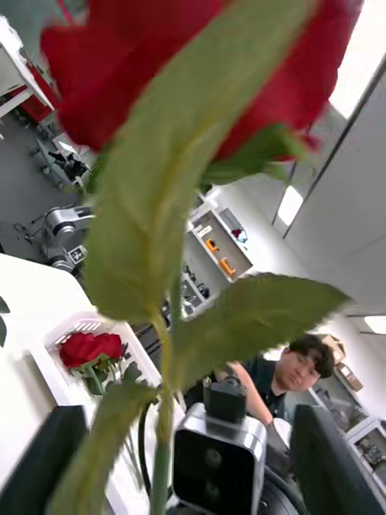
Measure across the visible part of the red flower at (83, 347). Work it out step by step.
Physical size ≈ 13.8 cm
Edges: (59, 353), (120, 340)
Apparent size = sqrt((120 - 59)^2 + (353 - 340)^2) = 62 px
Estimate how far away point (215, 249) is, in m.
5.912
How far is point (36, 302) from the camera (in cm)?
70.5
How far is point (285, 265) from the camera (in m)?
5.754
